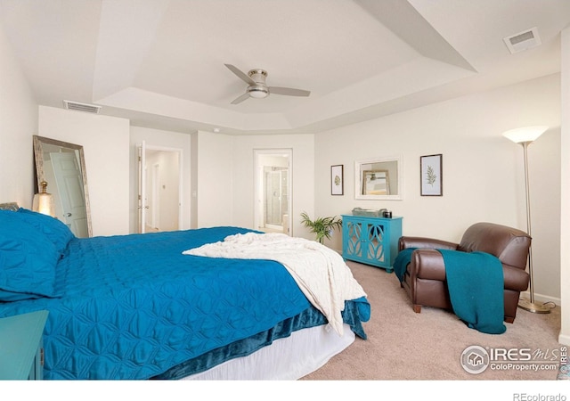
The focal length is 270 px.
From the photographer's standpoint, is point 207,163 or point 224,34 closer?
point 224,34

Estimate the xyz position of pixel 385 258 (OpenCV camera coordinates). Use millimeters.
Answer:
(1463, 852, 3922)

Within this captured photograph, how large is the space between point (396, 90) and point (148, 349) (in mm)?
3677

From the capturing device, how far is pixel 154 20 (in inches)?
86.3

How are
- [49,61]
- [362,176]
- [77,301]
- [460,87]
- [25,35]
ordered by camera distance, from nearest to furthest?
[77,301]
[25,35]
[49,61]
[460,87]
[362,176]

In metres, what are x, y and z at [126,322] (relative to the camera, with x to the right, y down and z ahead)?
(-0.69, 0.53, 1.16)

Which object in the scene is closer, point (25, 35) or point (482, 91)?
point (25, 35)

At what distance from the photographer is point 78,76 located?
9.34 ft

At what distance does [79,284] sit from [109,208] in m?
3.46

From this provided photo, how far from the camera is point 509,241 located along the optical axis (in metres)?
2.38

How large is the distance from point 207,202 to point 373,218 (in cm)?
319

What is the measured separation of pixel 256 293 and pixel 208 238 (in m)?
1.19

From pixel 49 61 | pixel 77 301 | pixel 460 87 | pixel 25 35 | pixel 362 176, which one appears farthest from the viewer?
pixel 362 176

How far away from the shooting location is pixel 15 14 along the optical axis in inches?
77.2

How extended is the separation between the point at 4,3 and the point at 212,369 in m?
2.79

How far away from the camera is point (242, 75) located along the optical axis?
2.82 m

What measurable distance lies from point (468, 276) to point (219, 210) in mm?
4397

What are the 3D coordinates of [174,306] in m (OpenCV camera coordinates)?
(-0.53, 0.50, 1.28)

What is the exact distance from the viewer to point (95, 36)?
7.07ft

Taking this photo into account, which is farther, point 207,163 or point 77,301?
point 207,163

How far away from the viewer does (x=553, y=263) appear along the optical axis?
2.84 m

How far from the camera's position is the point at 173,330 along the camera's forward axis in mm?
1266

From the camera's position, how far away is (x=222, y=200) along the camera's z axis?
5.60 meters
